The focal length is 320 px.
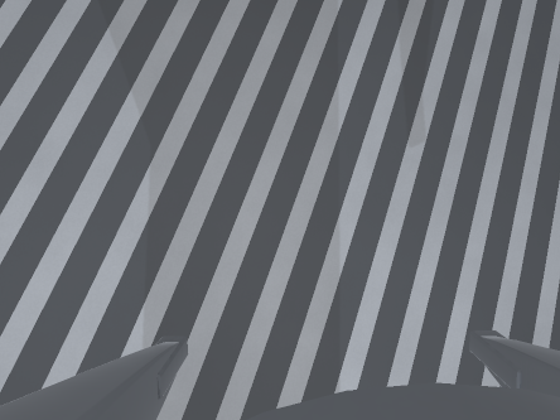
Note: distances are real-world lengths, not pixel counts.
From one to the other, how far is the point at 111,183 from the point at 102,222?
1.6 cm

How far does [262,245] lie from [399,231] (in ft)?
0.201

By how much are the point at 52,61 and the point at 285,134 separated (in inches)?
3.97

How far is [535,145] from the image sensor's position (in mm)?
163

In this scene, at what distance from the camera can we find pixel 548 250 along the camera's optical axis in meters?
0.152

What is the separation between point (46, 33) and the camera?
136 mm

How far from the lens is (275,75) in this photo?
0.148m

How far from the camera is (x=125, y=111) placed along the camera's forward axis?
0.134 meters

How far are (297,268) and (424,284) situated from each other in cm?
5.7

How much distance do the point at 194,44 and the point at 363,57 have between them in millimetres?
80

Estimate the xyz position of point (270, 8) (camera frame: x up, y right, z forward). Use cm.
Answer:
(9.6, -0.4, 15.5)

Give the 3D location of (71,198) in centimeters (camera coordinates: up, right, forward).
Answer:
(0.4, -8.1, 12.4)

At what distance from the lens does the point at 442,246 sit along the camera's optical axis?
0.144 metres

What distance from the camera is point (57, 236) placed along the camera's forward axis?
120 millimetres

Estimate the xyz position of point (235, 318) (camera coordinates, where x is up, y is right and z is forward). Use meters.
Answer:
(-0.043, -0.017, 0.124)

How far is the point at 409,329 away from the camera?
13.3cm

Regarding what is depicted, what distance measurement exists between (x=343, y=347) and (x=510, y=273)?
0.284 feet

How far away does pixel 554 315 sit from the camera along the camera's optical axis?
145mm
